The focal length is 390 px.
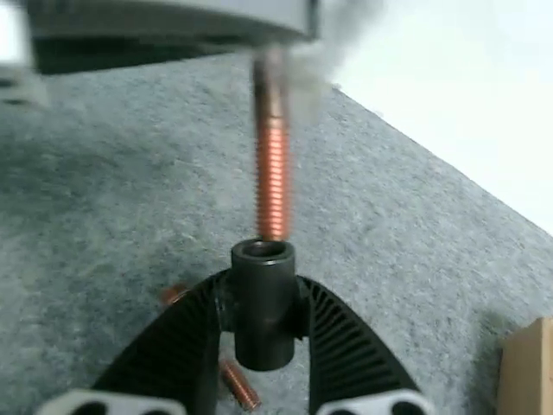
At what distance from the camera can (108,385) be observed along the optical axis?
0.246 ft

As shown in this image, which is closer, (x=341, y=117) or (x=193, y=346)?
(x=193, y=346)

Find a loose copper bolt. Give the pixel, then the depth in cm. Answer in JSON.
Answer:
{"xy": [239, 386], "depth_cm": 18.9}

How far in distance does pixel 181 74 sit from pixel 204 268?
0.222m

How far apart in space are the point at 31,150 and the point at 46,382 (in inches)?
5.94

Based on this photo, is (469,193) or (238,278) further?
(469,193)

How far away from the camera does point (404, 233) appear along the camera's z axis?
0.324m

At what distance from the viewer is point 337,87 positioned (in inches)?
18.72

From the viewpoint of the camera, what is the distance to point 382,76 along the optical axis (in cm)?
44.2

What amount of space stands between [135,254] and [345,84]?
0.341m

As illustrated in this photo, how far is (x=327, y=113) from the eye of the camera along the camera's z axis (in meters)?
0.423

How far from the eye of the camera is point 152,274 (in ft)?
0.717

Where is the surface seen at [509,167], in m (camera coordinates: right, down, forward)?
(0.232, -0.042, 0.408)

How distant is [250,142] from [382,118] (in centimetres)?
19.6

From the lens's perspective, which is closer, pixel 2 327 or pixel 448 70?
pixel 2 327

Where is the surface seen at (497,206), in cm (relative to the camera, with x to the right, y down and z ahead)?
(22.2, -0.2, 41.1)

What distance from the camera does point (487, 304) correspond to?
300 mm

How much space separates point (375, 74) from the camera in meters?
0.446

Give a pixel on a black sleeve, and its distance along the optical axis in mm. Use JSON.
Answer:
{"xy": [263, 304], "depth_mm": 108}
